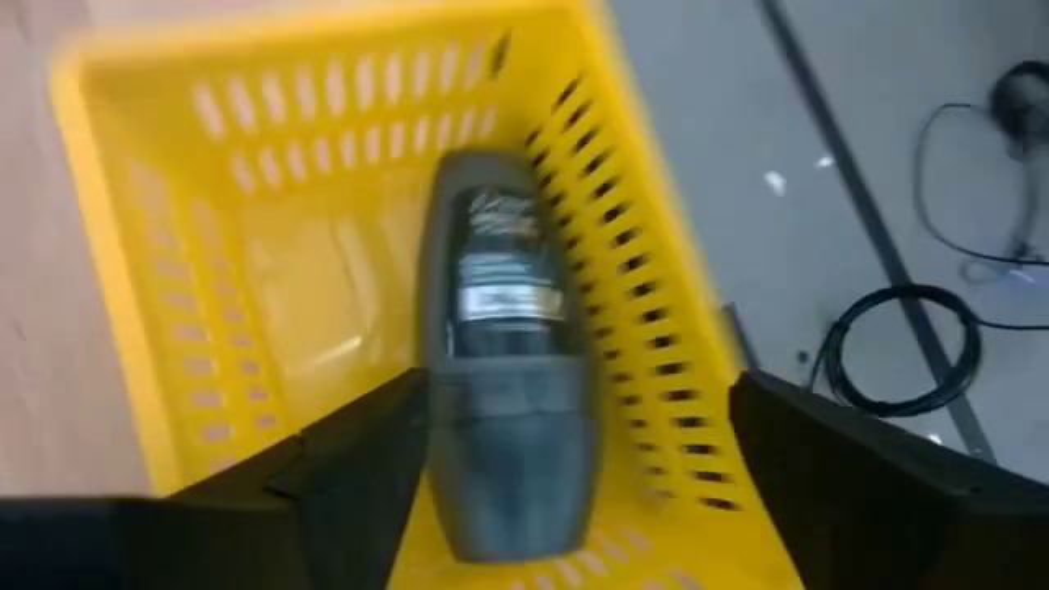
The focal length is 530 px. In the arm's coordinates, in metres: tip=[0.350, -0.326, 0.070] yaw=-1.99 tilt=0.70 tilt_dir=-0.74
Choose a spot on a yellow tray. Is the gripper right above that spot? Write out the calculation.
Yellow tray: at (195, 230)
Spot straight below the gripper: (563, 395)
Error right in the image: about -0.082 m
Error up in the image: about 0.035 m
Image right, in the arm's axes = (cos(yaw), sin(yaw)) = (cos(-1.99), sin(-1.99)) = (-0.407, -0.913)
Image up, in the arm's axes = (-sin(yaw), cos(yaw)) = (0.913, -0.407)
Move = error right * image right + error up * image up = -0.082 * (-0.407, -0.913) + 0.035 * (0.913, -0.407) = (0.065, 0.061) m
Goal = tip + move = (0.350, -0.326) + (0.065, 0.061) = (0.415, -0.265) m
Distance to move = sqrt(0.065^2 + 0.061^2) = 0.089 m
Lined up (within 0.02 m)? 0.089 >= 0.02, so no
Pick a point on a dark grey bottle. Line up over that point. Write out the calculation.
Dark grey bottle: at (499, 328)
Spot straight below the gripper: (563, 395)
Error right in the image: about -0.015 m
Error up in the image: about 0.014 m
Image right, in the arm's axes = (cos(yaw), sin(yaw)) = (cos(-1.99), sin(-1.99)) = (-0.407, -0.913)
Image up, in the arm's axes = (-sin(yaw), cos(yaw)) = (0.913, -0.407)
Move = error right * image right + error up * image up = -0.015 * (-0.407, -0.913) + 0.014 * (0.913, -0.407) = (0.019, 0.008) m
Goal = tip + move = (0.350, -0.326) + (0.019, 0.008) = (0.369, -0.318) m
Distance to move = sqrt(0.019^2 + 0.008^2) = 0.021 m
Lined up to begin with (within 0.02 m)? 0.021 >= 0.02, so no
